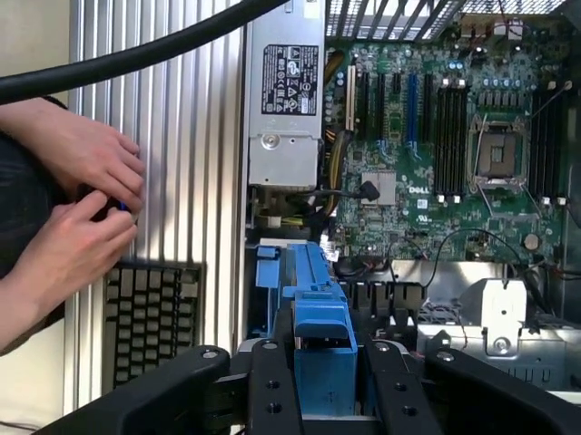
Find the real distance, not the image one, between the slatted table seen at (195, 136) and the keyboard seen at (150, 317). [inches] ~10.1 in
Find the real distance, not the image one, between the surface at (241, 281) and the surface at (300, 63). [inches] ~8.1 in
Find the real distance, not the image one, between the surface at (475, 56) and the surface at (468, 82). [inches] ~1.9 in
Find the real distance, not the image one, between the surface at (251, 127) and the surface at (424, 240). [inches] ~11.2 in
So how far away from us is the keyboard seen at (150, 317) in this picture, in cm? ~47.6 cm
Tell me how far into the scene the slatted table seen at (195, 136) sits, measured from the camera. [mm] ~500 mm
